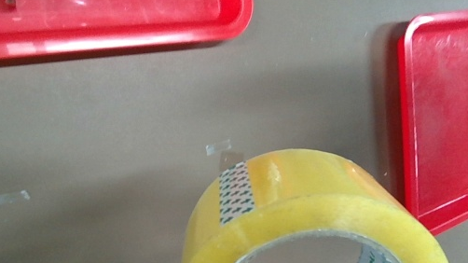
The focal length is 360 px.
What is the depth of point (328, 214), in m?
0.121
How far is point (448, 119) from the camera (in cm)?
60.6
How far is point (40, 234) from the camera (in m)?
0.347
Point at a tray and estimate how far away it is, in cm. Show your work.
Location: (455, 54)
Endpoints: (455, 12), (463, 220)
Size in the image = sqrt((463 - 455)^2 + (220 - 12)^2) = 208 px
Real size ≈ 34.5 cm
Depth = focal length * real size / size in the image = 360 * 34.5 / 208 = 59.7 cm
